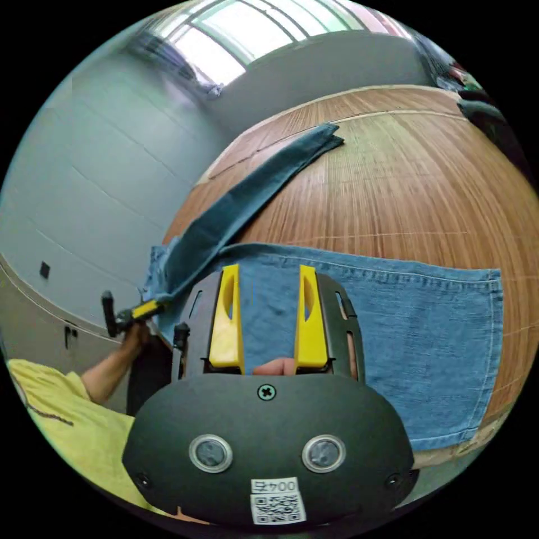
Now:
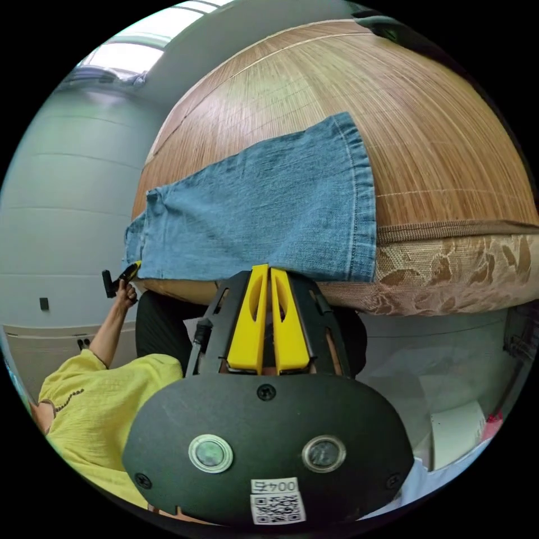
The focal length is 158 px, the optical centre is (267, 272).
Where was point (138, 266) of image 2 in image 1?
[159, 304]
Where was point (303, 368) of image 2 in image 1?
on the gripper
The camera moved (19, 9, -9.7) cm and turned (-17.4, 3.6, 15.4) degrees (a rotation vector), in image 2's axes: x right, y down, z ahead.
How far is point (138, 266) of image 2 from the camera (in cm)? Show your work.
In image 1: (159, 304)
Lens distortion: too large to triangulate
Depth by eye ≈ 53.5 cm
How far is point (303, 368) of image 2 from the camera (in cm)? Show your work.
In image 1: it moves with the camera, so can't triangulate
Depth by eye ≈ 6.0 cm
